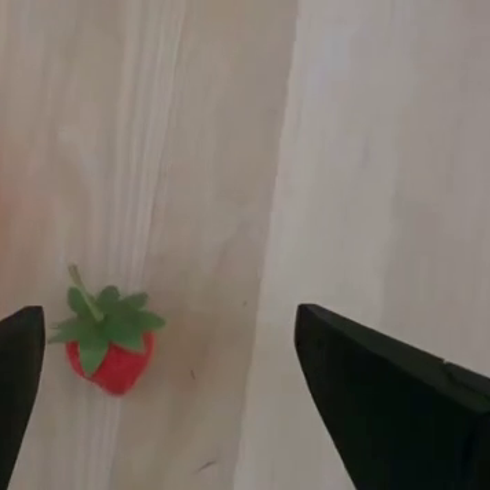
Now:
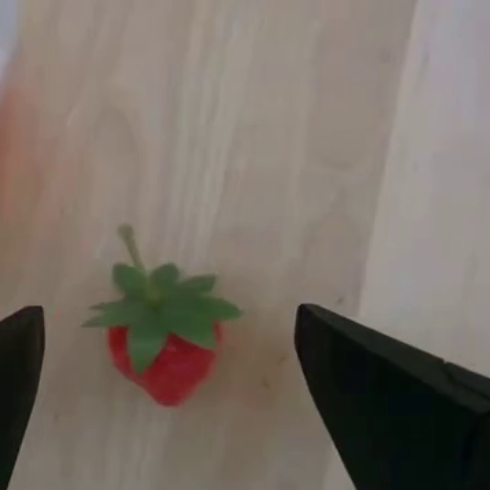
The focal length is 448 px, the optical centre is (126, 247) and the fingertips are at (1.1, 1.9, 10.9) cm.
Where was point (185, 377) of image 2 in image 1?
[126, 375]
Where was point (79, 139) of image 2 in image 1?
[35, 183]
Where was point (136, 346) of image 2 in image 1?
[86, 355]
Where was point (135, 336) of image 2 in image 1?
[84, 348]
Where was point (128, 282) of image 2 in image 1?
[79, 305]
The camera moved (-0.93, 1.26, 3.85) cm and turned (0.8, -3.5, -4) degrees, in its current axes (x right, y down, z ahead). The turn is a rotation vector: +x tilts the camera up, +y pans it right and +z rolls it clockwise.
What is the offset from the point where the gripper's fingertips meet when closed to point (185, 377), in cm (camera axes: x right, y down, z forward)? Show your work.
Match in image 1: (126, 375)
Lens distortion: small
Without the rotation = (126, 375) rotated by (-0.8, 3.5, 4) degrees = (144, 383)
Shift in x = 144 - 185 = -41 px
Pixels from centre = 144 - 126 = 18 px
Depth = (focal length * move right - pixels from centre * move ahead) / shift = (448 * (-0.93) - 18 * 3.85) / (-41) = (-416.64 - 69.3) / (-41) = -485.94 / (-41) = 11.9 cm
Right of the camera = (x - centre x) * depth / focal length = (185 - 126) * 11.9 / 448 = 1.6 cm
Down from the camera = (y - centre y) * depth / focal length = (377 - 247) * 11.9 / 448 = 3.5 cm
From the fingertips = (right, down, depth) - fingertips = (1.6, 3.5, 11.9) - (1.1, 1.9, 10.9) = (0.5, 1.6, 1.0) cm
Is that point where the fingertips would close? no
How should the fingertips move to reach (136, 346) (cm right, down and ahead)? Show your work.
Match in image 1: (86, 355)
Lens distortion: small
Without the rotation = (86, 355) rotated by (-0.8, 3.5, 4) degrees = (106, 359)
Shift in x = 106 - 136 = -30 px
Pixels from centre = 106 - 126 = -20 px
Depth = (focal length * move right - pixels from centre * move ahead) / shift = (448 * (-0.93) - (-20) * 3.85) / (-30) = (-416.64 - (-77)) / (-30) = -339.64 / (-30) = 11.3 cm
Right of the camera = (x - centre x) * depth / focal length = (136 - 126) * 11.3 / 448 = 0.3 cm
Down from the camera = (y - centre y) * depth / focal length = (346 - 247) * 11.3 / 448 = 2.5 cm
From the fingertips = (right, down, depth) - fingertips = (0.3, 2.5, 11.3) - (1.1, 1.9, 10.9) = (-0.8, 0.6, 0.4) cm
Is that point where the fingertips would close? yes
